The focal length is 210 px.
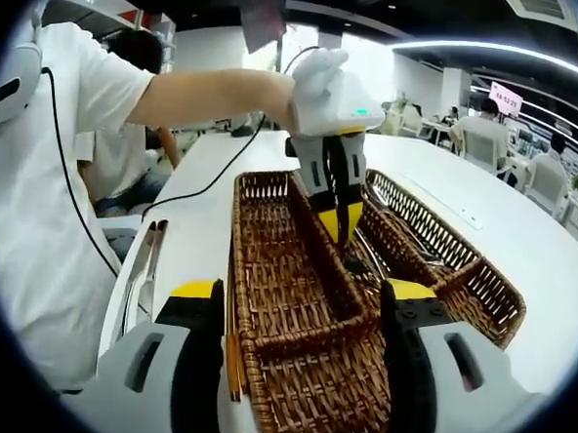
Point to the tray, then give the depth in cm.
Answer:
(297,337), 11.5 cm

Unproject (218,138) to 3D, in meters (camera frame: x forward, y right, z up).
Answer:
(0.702, -0.267, 0.284)

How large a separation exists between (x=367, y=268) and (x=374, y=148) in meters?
0.594

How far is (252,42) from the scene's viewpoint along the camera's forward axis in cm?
83.8

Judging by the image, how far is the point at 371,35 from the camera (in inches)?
112.99

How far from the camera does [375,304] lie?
0.576 ft

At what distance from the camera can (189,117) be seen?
8.86 inches

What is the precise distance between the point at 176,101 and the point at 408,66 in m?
5.385

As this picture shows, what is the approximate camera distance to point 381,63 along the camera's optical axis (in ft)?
10.710

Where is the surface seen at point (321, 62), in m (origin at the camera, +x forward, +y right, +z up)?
(0.117, 0.023, 0.110)

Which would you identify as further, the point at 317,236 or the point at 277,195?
the point at 277,195

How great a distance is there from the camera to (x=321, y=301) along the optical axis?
183 millimetres

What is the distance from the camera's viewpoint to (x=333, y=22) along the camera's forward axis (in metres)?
2.663

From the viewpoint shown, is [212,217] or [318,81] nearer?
[318,81]

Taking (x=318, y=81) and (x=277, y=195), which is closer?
(x=318, y=81)

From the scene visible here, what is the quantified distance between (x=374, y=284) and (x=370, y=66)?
187.93 inches

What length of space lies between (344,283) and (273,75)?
0.221 metres

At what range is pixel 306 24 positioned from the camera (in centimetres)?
264.4

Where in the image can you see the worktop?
(521, 230)

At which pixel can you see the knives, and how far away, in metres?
[141, 269], 0.196 metres
